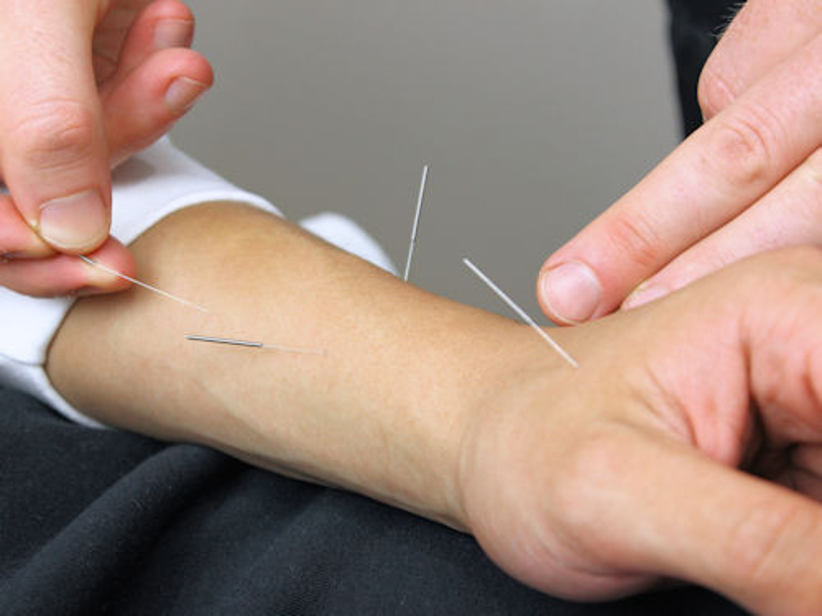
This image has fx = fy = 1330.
<question>Work out how far the acupuncture needle at <252, 344> is from the camera's viewpoint. In m, please. Digits only.</question>
<answer>0.345</answer>
